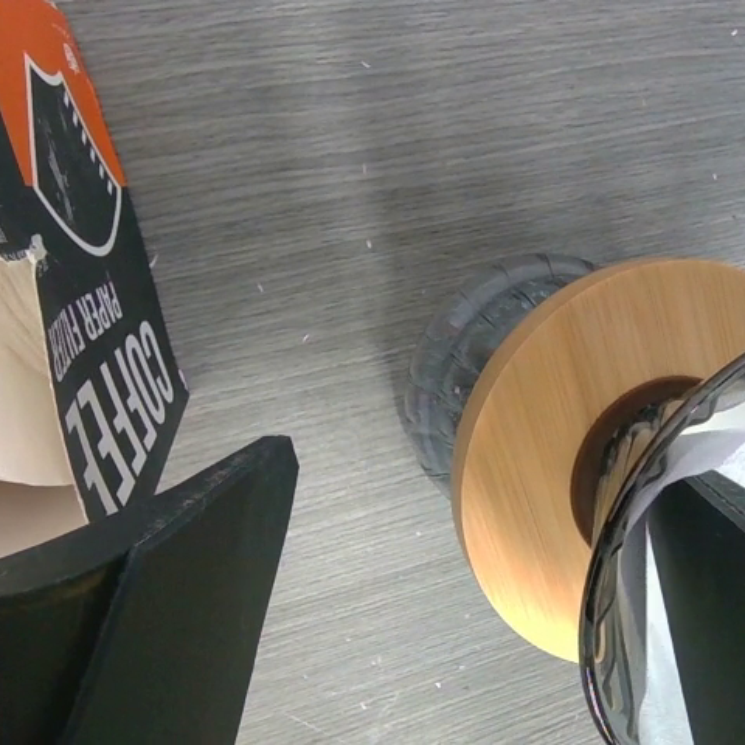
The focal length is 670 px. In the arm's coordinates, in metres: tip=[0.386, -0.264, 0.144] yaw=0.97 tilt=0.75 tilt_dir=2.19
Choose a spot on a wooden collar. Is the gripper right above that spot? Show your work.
Wooden collar: at (564, 436)
Spot straight below the gripper: (372, 369)
Error right in the picture ≈ 0.032 m
Error up in the picture ≈ -0.002 m
Picture right, in the arm's axes = (cos(yaw), sin(yaw)) = (cos(0.97), sin(0.97)) = (0.565, 0.825)
Picture up, in the arm's axes = (-sin(yaw), cos(yaw)) = (-0.825, 0.565)
Move = error right · picture right + error up · picture up = 0.032 · (0.565, 0.825) + (-0.002) · (-0.825, 0.565) = (0.020, 0.025) m
New position = tip + move = (0.386, -0.264) + (0.020, 0.025) = (0.406, -0.239) m
Distance to move = √(0.020² + 0.025²) = 0.032 m
Lined up (within 0.02 m)? 0.032 ≥ 0.02, so no
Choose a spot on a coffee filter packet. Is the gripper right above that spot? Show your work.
Coffee filter packet: at (83, 311)
Spot straight below the gripper: (372, 369)
Error right in the picture ≈ -0.081 m
Error up in the picture ≈ 0.031 m
Picture right, in the arm's axes = (cos(yaw), sin(yaw)) = (cos(0.97), sin(0.97)) = (0.565, 0.825)
Picture up, in the arm's axes = (-sin(yaw), cos(yaw)) = (-0.825, 0.565)
Move = error right · picture right + error up · picture up = -0.081 · (0.565, 0.825) + 0.031 · (-0.825, 0.565) = (-0.071, -0.049) m
New position = tip + move = (0.386, -0.264) + (-0.071, -0.049) = (0.315, -0.313) m
Distance to move = √((-0.071)² + (-0.049)²) = 0.086 m
Lined up (within 0.02 m)? 0.086 ≥ 0.02, so no
